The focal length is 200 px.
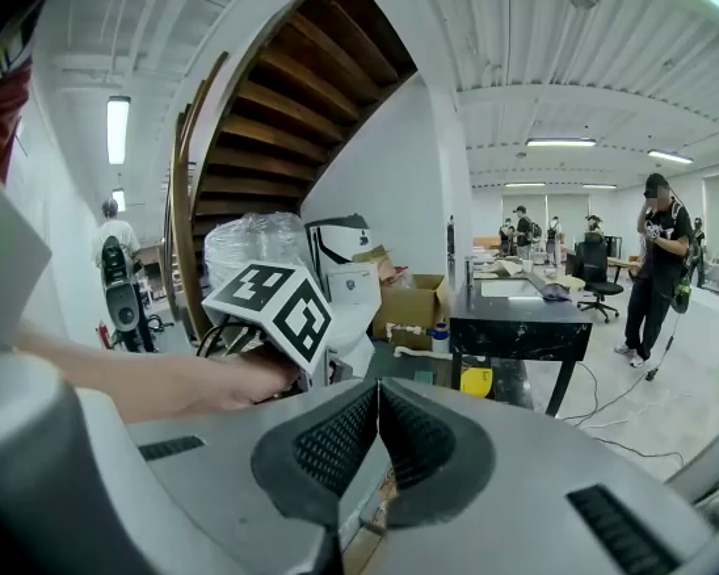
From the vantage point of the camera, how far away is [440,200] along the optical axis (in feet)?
5.70

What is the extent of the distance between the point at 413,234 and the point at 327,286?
1009mm

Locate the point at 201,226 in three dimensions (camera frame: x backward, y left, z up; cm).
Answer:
(-167.5, 160.4, 59.1)

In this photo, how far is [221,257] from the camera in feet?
3.73

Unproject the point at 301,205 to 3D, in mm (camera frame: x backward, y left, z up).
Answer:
(-2428, 773, 1061)

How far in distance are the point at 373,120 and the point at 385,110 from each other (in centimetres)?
16.3

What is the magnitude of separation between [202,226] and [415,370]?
2.34 m

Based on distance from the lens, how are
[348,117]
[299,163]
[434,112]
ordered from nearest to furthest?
[434,112] → [348,117] → [299,163]

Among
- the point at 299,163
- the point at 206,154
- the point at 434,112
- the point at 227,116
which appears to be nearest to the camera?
the point at 227,116

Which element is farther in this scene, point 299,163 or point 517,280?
point 299,163

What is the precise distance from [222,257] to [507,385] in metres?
1.88

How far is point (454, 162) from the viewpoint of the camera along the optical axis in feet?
6.90

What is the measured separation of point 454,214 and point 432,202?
783 mm

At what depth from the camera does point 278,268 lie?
16.8 centimetres

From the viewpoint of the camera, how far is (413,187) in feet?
5.91

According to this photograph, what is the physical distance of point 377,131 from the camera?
1.77m

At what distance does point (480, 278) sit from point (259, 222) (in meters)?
1.49

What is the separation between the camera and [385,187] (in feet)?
6.27

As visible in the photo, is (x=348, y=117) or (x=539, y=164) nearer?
(x=348, y=117)

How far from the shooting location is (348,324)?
117.2cm

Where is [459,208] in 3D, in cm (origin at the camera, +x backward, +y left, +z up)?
(-240.7, -137.7, 109.3)

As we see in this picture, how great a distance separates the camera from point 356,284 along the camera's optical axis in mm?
1460
